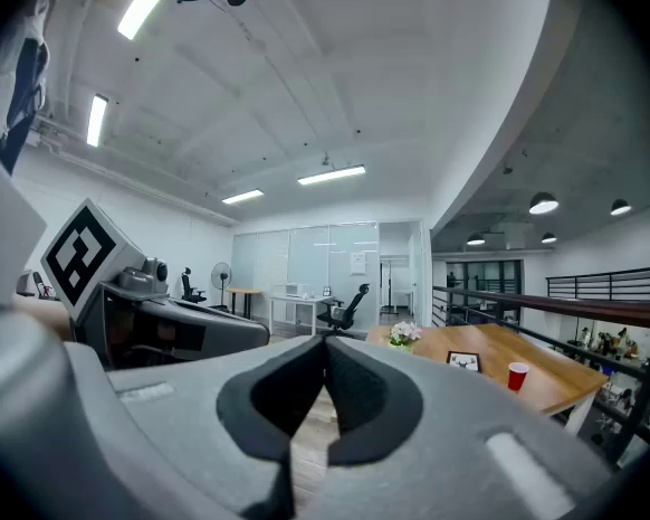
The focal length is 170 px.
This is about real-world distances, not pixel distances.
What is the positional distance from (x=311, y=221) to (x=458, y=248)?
16.769ft

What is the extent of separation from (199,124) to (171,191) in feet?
6.822

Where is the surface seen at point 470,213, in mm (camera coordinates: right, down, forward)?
(4510, -1411, 4170)

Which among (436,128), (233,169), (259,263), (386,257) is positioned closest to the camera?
(436,128)

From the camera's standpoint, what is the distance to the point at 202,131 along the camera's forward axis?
2424mm

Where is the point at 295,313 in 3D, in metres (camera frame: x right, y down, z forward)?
(-0.707, 1.294, 3.925)

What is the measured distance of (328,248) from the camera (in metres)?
3.960

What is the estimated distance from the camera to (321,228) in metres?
4.107

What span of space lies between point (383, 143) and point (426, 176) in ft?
4.072

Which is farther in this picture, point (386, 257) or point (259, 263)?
point (386, 257)

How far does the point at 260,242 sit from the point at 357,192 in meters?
3.028

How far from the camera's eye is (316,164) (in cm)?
357.3

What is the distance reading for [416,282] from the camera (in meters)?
3.924

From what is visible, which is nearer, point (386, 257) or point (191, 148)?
point (191, 148)

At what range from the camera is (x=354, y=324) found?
3481 millimetres

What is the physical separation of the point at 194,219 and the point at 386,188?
525.3 cm

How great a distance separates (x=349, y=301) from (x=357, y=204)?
2233mm

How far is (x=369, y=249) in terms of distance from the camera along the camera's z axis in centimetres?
365.0

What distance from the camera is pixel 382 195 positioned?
3.586 m

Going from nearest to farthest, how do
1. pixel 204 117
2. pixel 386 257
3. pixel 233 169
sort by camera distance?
pixel 204 117 < pixel 233 169 < pixel 386 257

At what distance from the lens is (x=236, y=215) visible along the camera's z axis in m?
5.222

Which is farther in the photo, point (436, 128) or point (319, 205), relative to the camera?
point (319, 205)

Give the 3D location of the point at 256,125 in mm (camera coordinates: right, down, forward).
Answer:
(-1286, -2519, 2512)
